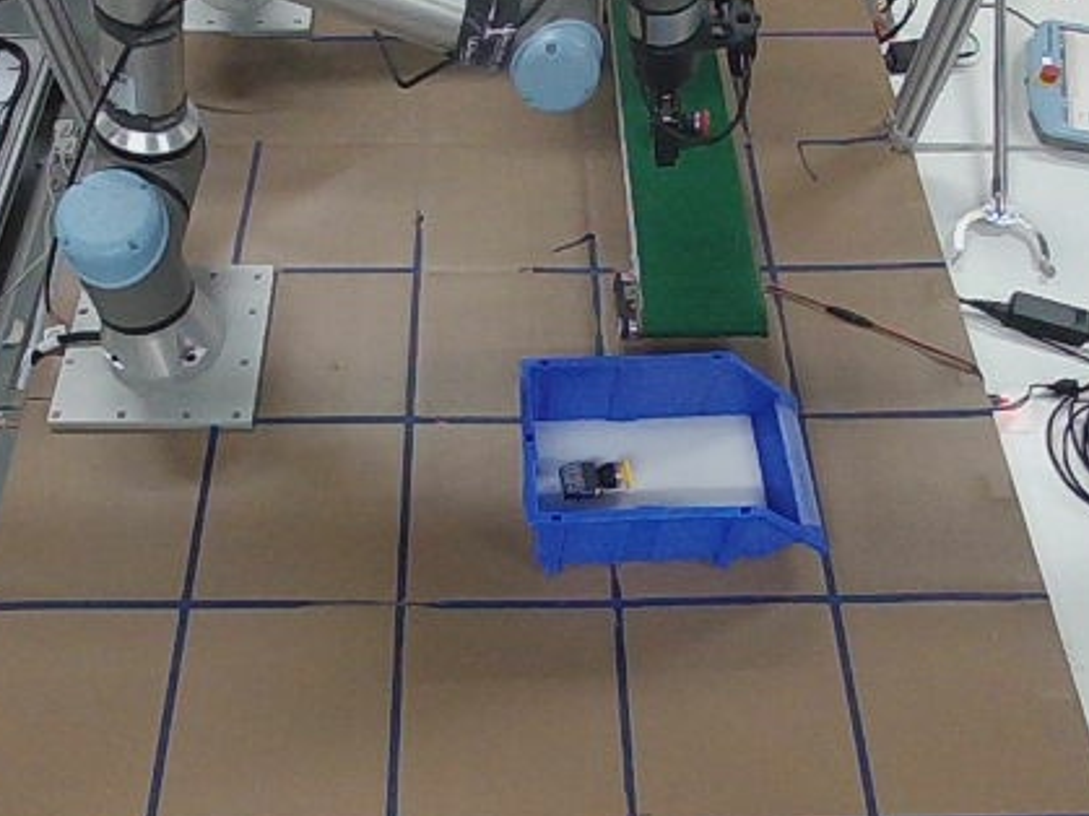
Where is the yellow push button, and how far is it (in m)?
(578, 479), 1.073 m
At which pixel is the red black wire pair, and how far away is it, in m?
(827, 307), 1.258 m
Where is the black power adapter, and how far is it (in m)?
(1064, 320), 1.316 m
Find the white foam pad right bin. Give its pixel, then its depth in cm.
(679, 463), 109.8 cm
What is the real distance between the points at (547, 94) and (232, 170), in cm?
72.2
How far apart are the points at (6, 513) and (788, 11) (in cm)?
138.7
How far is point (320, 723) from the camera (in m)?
0.999
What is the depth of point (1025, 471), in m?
1.220
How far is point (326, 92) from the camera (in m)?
1.473
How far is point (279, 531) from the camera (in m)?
1.111
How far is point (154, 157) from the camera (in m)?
1.085
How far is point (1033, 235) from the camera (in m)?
1.412
